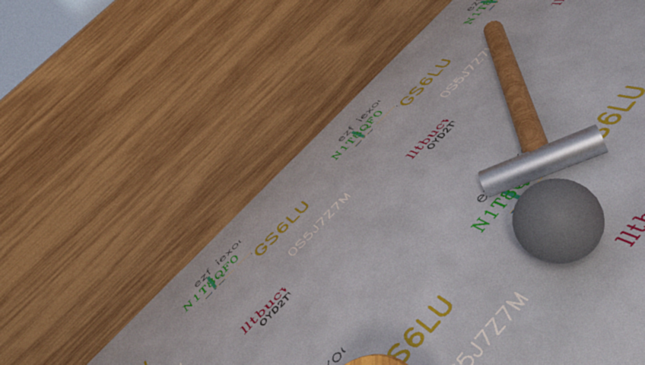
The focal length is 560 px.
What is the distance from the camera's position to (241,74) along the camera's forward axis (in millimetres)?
748

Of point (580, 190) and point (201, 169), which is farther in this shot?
point (201, 169)

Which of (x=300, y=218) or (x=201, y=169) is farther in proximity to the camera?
(x=201, y=169)

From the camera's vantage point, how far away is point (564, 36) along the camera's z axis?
0.651 meters

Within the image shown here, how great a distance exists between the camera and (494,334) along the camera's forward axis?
443mm

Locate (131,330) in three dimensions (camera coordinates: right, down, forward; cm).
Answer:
(-25.5, 19.8, 75.3)

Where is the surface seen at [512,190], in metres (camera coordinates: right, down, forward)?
(0.181, 0.008, 0.536)

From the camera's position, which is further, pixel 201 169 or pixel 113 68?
pixel 201 169

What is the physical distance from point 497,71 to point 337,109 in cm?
25.9

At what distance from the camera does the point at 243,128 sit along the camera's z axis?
0.771 metres

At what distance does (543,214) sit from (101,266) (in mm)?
556

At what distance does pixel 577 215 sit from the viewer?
40.8 cm

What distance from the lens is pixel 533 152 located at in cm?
51.6

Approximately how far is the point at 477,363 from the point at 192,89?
0.482 metres

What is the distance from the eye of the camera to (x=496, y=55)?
66.0 cm

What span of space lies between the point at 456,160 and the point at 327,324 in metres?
0.223

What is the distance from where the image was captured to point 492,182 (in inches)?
20.76
